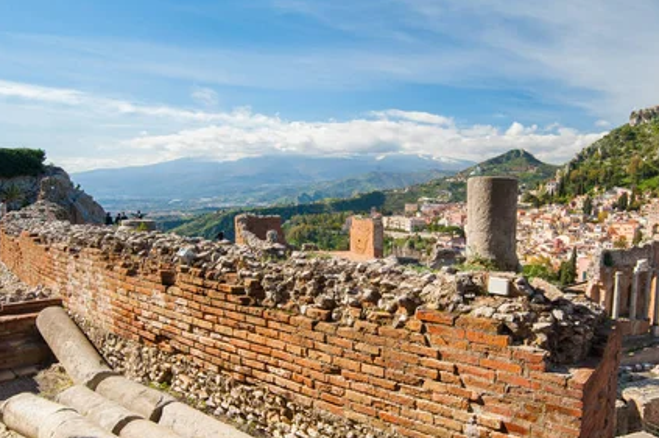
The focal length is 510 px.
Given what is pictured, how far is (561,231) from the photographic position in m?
72.2

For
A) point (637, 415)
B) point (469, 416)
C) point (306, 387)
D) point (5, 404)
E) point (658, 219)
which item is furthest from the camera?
point (658, 219)

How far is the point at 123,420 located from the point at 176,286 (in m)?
1.55

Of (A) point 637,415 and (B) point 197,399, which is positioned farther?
(A) point 637,415

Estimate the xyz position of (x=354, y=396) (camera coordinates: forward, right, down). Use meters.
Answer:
(4.28, 0.22, 1.53)

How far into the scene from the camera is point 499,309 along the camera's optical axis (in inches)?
144

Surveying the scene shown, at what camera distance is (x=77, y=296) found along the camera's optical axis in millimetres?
7876

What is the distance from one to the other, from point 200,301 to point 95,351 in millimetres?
2439

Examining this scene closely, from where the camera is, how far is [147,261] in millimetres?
6313

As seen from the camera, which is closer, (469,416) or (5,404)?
(469,416)

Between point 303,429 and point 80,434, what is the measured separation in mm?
1913

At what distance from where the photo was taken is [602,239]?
53.6 meters

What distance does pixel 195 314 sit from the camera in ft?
18.7

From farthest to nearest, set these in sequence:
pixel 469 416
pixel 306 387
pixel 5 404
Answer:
pixel 5 404 > pixel 306 387 > pixel 469 416

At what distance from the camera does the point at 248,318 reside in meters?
5.11

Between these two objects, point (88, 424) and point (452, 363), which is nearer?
point (452, 363)

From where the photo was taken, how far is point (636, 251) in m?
25.8

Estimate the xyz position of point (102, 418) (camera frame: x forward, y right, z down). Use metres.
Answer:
(4.96, -2.15, 1.91)

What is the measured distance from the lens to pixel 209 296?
216 inches

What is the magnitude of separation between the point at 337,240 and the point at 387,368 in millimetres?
73531

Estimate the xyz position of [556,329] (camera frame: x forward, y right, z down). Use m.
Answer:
(3.57, 1.68, 0.82)

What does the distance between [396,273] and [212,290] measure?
6.87 feet

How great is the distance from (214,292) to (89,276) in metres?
2.98
